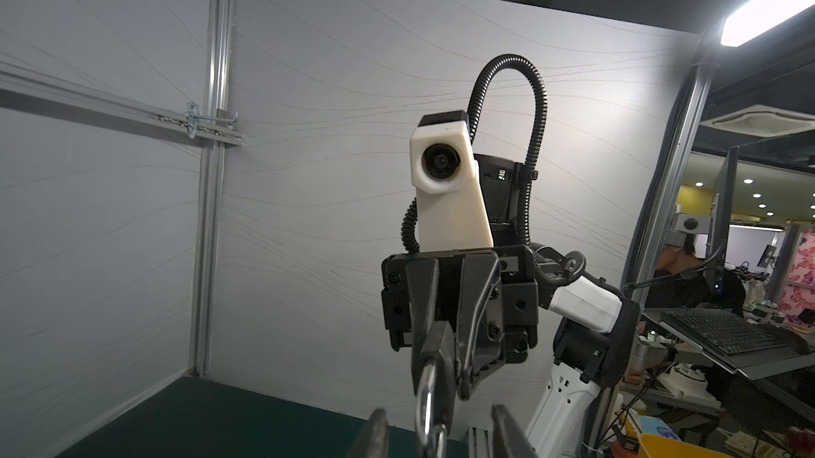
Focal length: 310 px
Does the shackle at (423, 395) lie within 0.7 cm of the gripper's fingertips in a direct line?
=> No.
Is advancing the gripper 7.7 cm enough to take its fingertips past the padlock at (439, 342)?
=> Yes.
